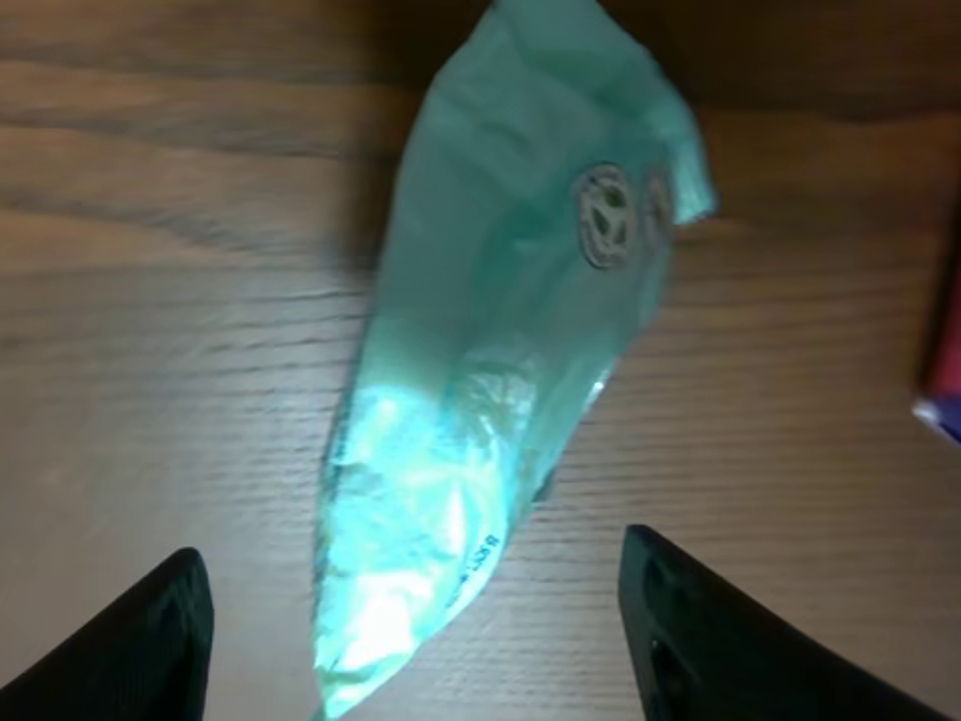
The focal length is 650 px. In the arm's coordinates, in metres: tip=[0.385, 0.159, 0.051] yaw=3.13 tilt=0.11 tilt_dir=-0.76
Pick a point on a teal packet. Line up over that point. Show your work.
Teal packet: pixel (551, 177)
Spot straight below the gripper: (403, 538)
Error right in the picture ≈ 0.020 m
Error up in the picture ≈ 0.058 m
Picture right, in the arm's axes = (cos(yaw), sin(yaw)) = (cos(3.13), sin(3.13)) = (-1.000, 0.012)
Picture up, in the arm's axes = (-sin(yaw), cos(yaw)) = (-0.012, -1.000)
Move = error right × picture right + error up × picture up = 0.020 × (-1.000, 0.012) + 0.058 × (-0.012, -1.000) = (-0.021, -0.058) m
Target = tip + move = (0.385, 0.159) + (-0.021, -0.058) = (0.364, 0.101) m
Length of the move = √((-0.021)² + (-0.058)²) = 0.062 m
Already lined up (within 0.02 m)? 0.062 ≥ 0.02, so no
